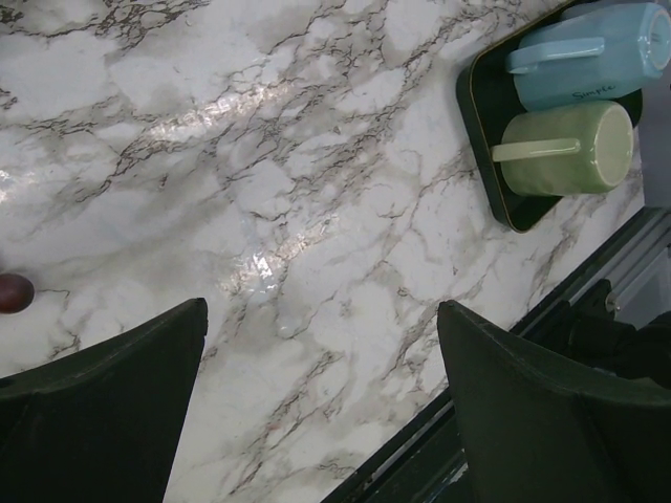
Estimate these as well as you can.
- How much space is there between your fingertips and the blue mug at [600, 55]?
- 356mm
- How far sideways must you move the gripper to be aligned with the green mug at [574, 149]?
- Right 209mm
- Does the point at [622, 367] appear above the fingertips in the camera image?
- No
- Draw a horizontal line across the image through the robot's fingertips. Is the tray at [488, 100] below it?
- No
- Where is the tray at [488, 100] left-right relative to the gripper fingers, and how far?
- Right 152mm
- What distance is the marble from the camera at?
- 283mm
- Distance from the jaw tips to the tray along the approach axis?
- 289mm
